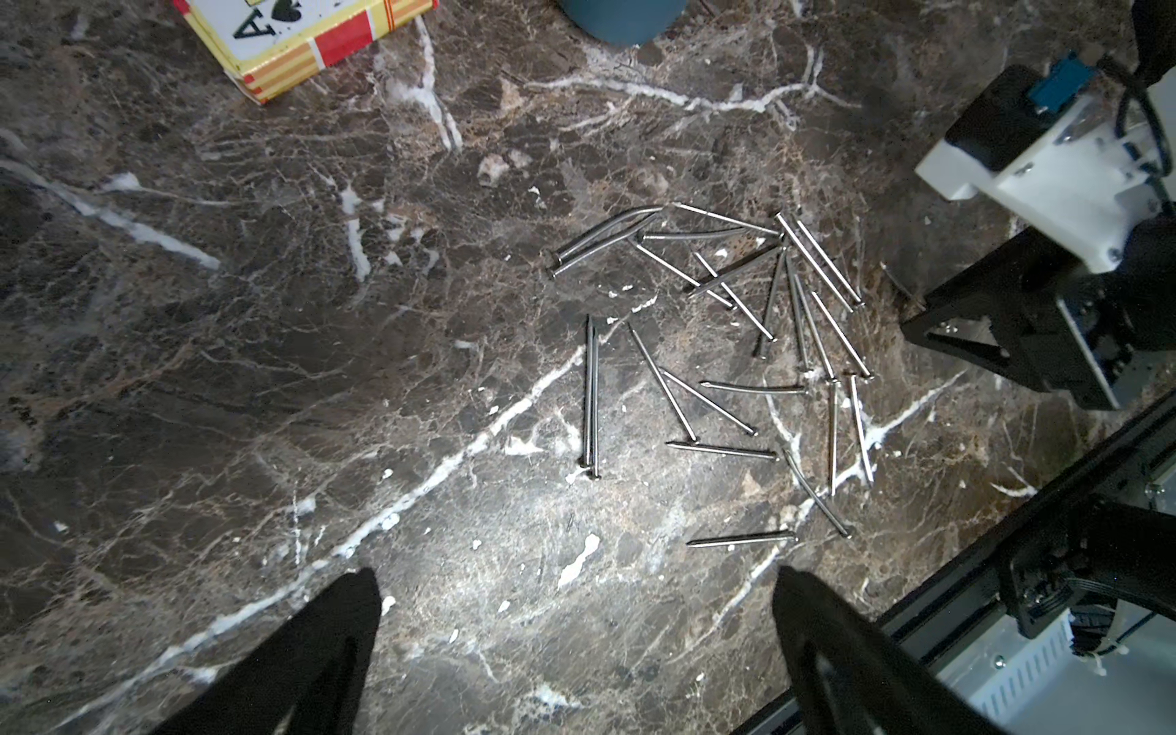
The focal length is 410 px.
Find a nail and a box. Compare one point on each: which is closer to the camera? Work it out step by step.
Nail: at (647, 356), depth ≈ 22.8 cm
Box: at (275, 41), depth ≈ 15.9 cm
Compare the depths: 15.9 < 22.8
Answer: box
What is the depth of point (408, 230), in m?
0.193
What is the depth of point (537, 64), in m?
0.211
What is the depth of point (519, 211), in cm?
20.8
